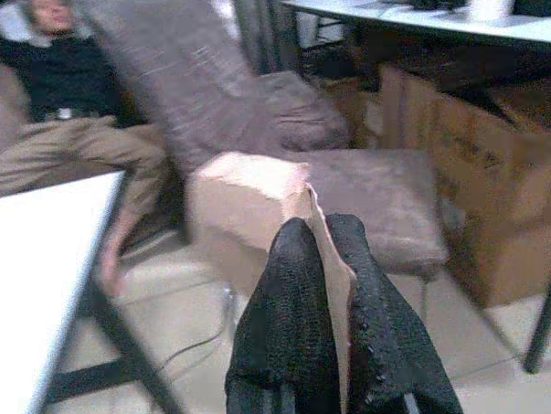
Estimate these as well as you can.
range delta pixel <468, 336> minus pixel <183, 105> = 235 mm
pixel <54, 161> depth beyond pixel <407, 8> = 193 mm
camera depth of pixel <304, 115> = 1198 mm
pixel <463, 113> distance to camera = 889 mm
pixel <152, 366> depth estimate = 481 mm
